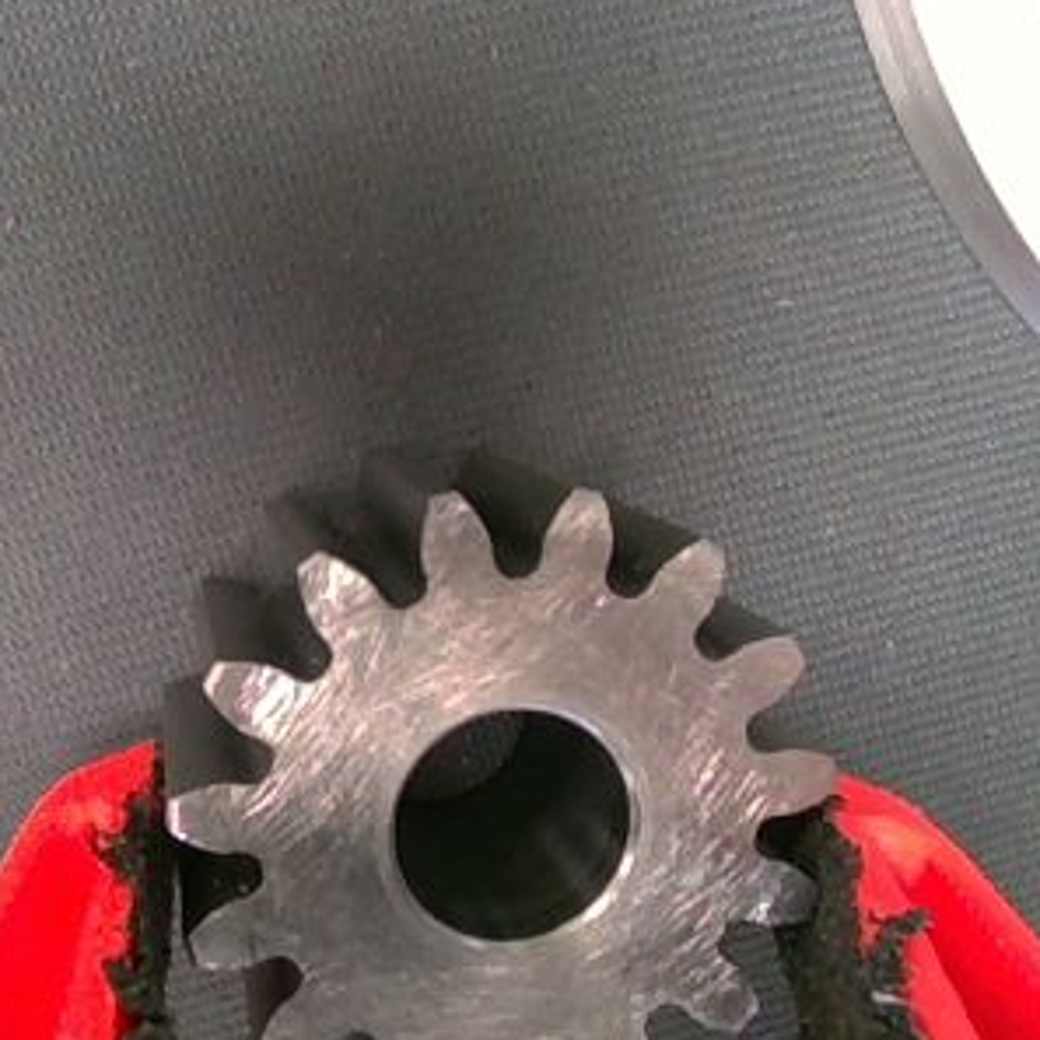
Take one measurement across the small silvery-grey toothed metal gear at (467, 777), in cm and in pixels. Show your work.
Real span ≈ 3.7 cm
Opposite edges: (298, 568), (652, 1007)
Span in the image = √((652 - 298)² + (1007 - 568)²) = 564 px
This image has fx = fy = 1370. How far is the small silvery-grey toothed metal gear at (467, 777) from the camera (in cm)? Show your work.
Depth = focal length × real span / span in the image = 1370 × 3.7 / 564 = 9.0 cm
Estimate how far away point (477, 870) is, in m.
0.093
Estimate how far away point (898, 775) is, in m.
0.115
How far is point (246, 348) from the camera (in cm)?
10.2
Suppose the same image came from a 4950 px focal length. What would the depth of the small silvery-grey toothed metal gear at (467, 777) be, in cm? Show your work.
Depth = focal length × real span / span in the image = 4950 × 3.7 / 564 = 32.5 cm
